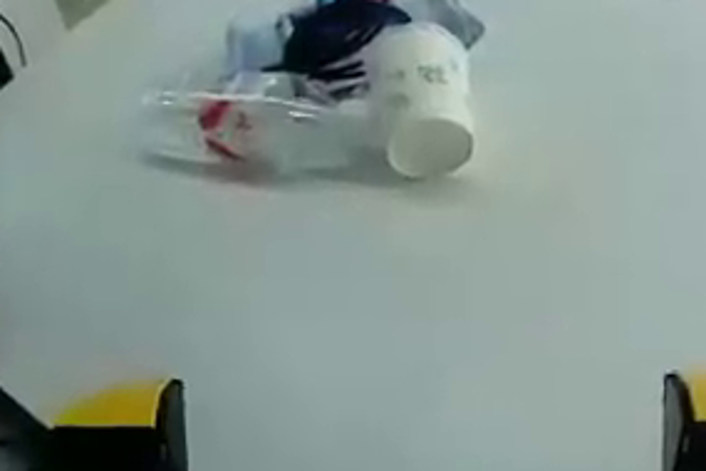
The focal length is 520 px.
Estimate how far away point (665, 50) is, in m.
0.422
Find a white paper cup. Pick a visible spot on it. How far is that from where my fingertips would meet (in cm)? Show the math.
Where the fingertips would meet: at (462, 376), depth ≈ 12.8 cm
White paper cup: at (419, 83), depth ≈ 31.1 cm
Forward = object depth - fingertip depth = 31.1 - 12.8 = 18.3 cm
Right of the fingertips ≈ -1.1 cm
Down from the fingertips ≈ -10.3 cm
Straight-line distance = √(forward² + right² + down²) = √(18.3² + (-1.1)² + (-10.3)²) = 21.0 cm
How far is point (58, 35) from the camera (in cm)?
172.2
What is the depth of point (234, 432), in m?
0.211
